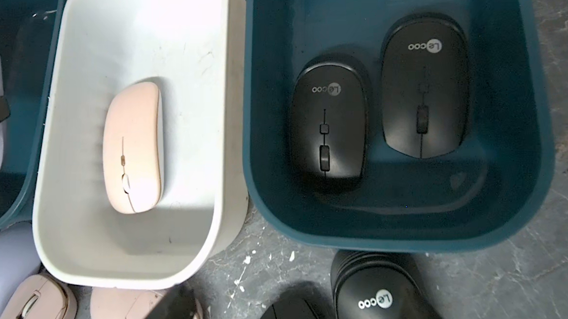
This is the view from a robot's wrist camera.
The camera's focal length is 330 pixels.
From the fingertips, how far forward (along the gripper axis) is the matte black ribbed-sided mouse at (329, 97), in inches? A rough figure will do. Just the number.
6
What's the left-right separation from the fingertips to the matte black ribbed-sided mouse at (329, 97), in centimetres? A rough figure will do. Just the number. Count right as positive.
2
